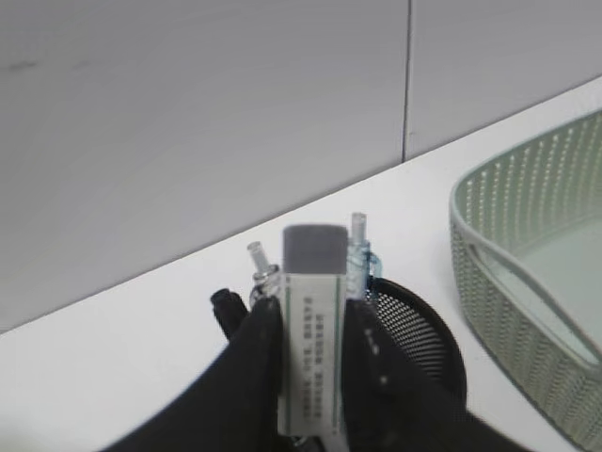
the grey-tipped eraser near (314,247) z-depth ... 11 centimeters
the grey-tipped eraser near (314,247) / the basket near (528,209) distance ... 23 centimeters
the basket near (528,209) depth estimate ... 29 centimeters
